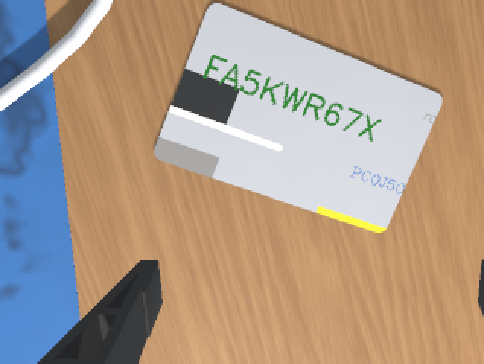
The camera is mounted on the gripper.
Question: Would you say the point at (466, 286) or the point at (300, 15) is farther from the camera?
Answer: That's the point at (466, 286).

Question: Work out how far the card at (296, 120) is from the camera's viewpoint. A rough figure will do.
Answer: 0.21 m from the camera.

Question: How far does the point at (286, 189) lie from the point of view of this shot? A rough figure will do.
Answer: 0.22 m or so.

